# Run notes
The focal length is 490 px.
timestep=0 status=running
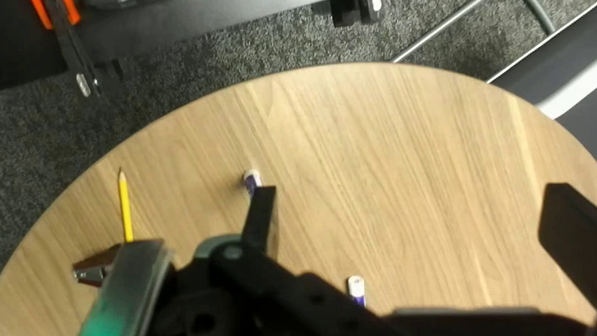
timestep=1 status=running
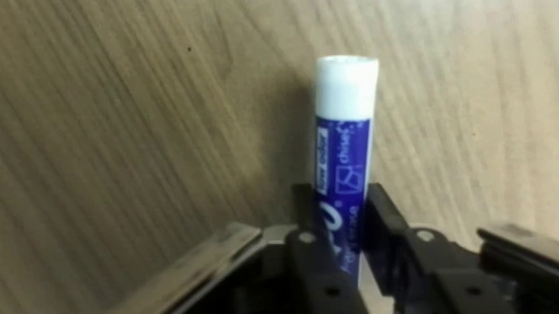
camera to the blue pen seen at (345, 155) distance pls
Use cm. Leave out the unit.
15.1
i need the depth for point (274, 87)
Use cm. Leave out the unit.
18.1
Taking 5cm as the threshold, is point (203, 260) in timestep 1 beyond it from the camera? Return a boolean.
True
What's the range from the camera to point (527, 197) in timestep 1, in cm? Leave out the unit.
19.7
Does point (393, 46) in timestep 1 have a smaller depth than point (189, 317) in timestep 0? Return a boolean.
False
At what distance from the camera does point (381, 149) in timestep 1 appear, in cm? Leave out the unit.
19.0
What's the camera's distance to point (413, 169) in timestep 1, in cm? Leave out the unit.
19.2
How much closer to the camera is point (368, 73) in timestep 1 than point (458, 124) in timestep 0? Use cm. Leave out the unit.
41.2
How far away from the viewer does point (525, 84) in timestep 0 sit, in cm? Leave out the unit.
85.4
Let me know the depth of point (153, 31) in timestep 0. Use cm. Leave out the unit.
43.0
